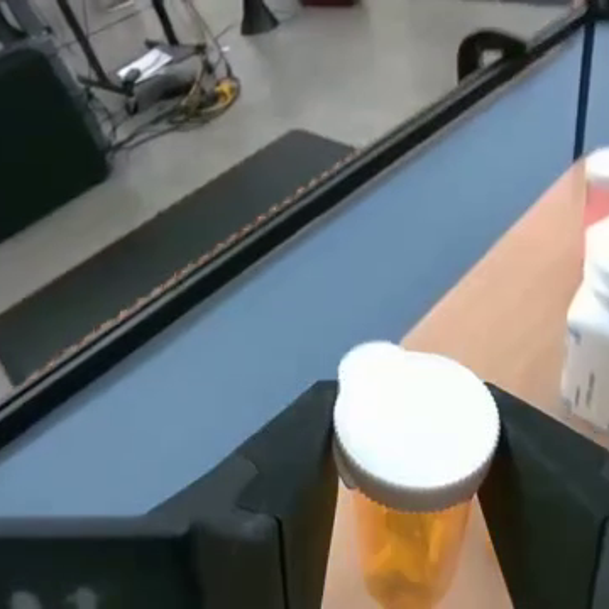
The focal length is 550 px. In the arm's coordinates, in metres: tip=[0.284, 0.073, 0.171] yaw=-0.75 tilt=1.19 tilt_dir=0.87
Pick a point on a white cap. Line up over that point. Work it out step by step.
White cap: pixel (413, 444)
Going straight down, the gripper lands at: (405, 405)
Error right in the picture ≈ 0.001 m
Error up in the picture ≈ -0.021 m
Picture right, in the arm's axes = (cos(yaw), sin(yaw)) = (cos(-0.75), sin(-0.75)) = (0.732, -0.682)
Picture up, in the arm's axes = (-sin(yaw), cos(yaw)) = (0.682, 0.732)
Move = error right × picture right + error up × picture up = 0.001 × (0.732, -0.682) + (-0.021) × (0.682, 0.732) = (-0.014, -0.016) m
Target = tip + move = (0.284, 0.073) + (-0.014, -0.016) = (0.270, 0.057) m
Distance to move = √((-0.014)² + (-0.016)²) = 0.021 m
Already lined up (within 0.02 m)? 0.021 ≥ 0.02, so no
